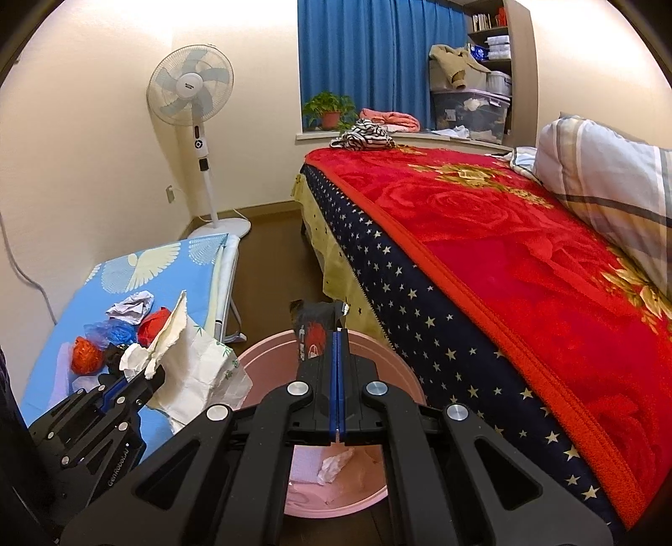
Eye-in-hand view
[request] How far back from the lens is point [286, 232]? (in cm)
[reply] About 147.5 cm
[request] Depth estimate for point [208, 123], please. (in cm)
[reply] About 119.3 cm
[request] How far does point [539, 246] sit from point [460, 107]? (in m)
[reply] About 2.140 m
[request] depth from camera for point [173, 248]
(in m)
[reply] About 0.557 m
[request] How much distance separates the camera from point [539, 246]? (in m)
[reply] About 0.260 m
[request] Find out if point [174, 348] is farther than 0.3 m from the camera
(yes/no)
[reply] No
